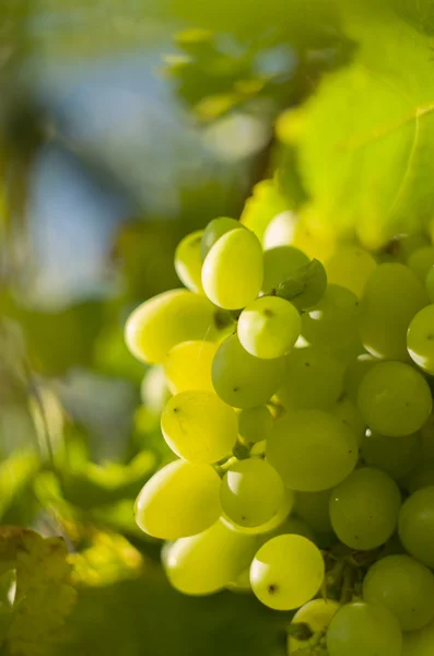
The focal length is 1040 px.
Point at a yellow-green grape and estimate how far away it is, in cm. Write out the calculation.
Location: (389, 309)
Edge pixels: (380, 356), (398, 264)
Apparent size = √((398 - 380)² + (356 - 264)²) = 94 px
Actual size ≈ 2.3 cm
Distance from the camera = focal length · actual size / apparent size = 1040 · 2.3 / 94 = 25.4 cm
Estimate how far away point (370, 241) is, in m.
0.290
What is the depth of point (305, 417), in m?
0.243
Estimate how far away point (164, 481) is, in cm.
24.9
